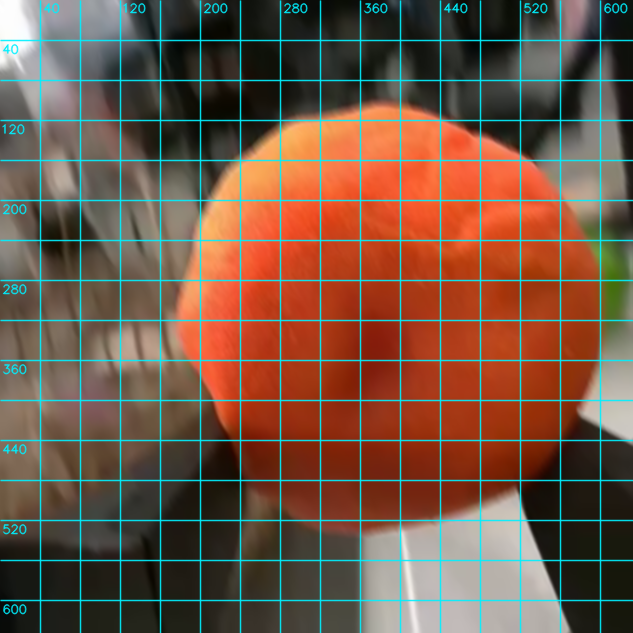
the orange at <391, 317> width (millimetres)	61
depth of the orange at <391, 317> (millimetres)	82
